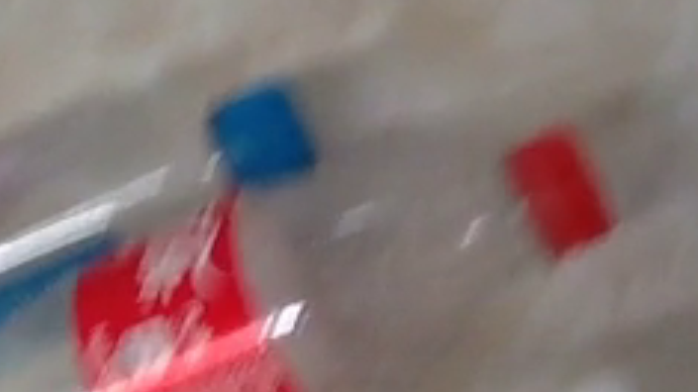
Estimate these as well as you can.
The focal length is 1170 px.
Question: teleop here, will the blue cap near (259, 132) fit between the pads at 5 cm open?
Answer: yes

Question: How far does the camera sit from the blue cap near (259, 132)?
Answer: 31.9 cm

